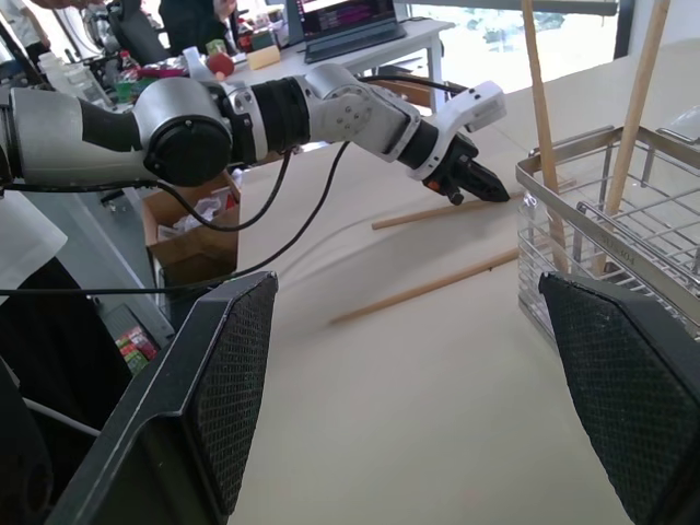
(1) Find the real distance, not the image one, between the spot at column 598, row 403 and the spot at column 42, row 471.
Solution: ~13.9 inches
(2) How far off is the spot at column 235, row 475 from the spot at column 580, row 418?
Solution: ~2.6 inches
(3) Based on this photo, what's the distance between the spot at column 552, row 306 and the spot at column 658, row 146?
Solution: ~9.6 inches
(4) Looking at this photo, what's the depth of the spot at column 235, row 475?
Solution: ~2.8 inches
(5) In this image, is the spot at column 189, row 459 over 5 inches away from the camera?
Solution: Nope
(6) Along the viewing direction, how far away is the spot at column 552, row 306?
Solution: ~3.8 inches
